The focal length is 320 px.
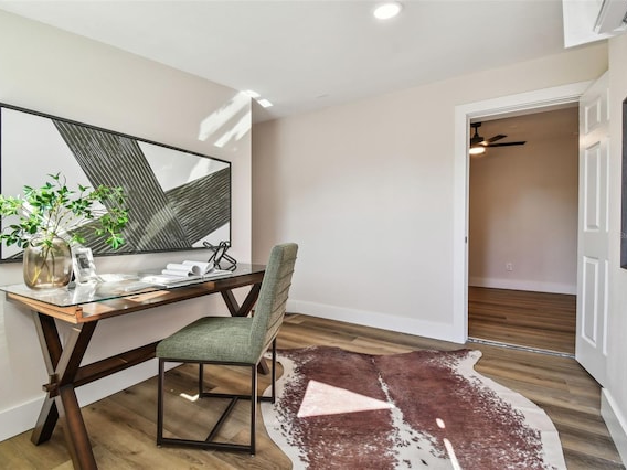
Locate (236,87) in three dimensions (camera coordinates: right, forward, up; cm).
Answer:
(-71, 290, 135)

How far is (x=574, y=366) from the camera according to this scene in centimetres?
244

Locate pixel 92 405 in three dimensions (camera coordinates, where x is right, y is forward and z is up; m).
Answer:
(-1.36, 1.91, -1.04)

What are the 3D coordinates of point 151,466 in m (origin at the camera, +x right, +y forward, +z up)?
(-0.73, 1.42, -1.04)

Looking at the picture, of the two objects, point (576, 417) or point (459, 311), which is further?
point (459, 311)

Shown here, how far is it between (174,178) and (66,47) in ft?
3.17

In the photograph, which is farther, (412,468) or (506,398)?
(506,398)

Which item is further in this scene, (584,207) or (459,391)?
(584,207)

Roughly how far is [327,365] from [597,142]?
96.5 inches

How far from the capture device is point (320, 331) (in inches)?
128

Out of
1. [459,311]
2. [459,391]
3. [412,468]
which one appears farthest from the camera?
[459,311]

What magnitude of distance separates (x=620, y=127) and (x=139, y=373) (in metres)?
3.28

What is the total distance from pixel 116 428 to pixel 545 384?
265 cm

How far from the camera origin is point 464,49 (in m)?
2.36

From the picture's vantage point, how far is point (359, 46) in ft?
7.47

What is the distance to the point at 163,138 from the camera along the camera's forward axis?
2357 millimetres

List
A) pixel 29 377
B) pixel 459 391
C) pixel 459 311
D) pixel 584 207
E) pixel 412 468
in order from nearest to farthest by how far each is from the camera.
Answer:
pixel 412 468 → pixel 29 377 → pixel 459 391 → pixel 584 207 → pixel 459 311

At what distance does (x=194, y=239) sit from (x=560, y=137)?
5.60 meters

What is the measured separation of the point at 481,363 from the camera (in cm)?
249

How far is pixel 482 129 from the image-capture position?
14.9 feet

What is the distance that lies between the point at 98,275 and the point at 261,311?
114 centimetres

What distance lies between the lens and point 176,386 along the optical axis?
2.14 m

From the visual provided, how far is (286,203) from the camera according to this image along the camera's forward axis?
13.0 ft
